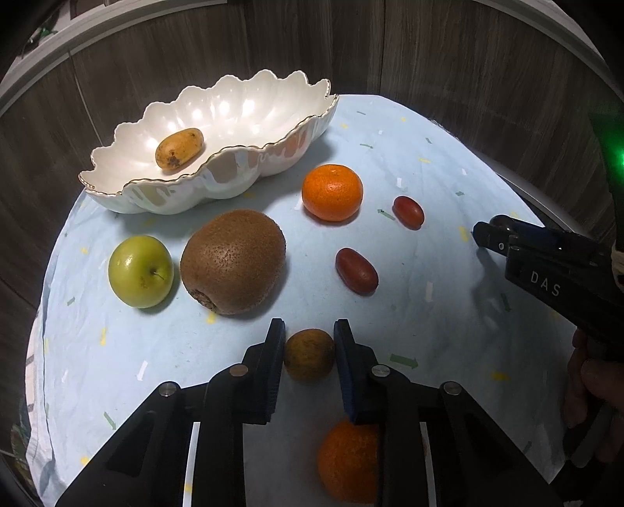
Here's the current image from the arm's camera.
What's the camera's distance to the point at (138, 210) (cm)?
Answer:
Around 16 cm.
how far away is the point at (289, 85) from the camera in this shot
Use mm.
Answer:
The camera is 246 mm from the point at (289, 85).
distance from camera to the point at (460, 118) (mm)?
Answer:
That's 317 mm.
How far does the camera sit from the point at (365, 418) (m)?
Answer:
Its depth is about 0.06 m.
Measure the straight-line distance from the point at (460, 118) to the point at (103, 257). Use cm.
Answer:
Roughly 56 cm in a straight line.
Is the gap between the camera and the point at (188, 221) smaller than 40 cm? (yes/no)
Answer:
Yes.
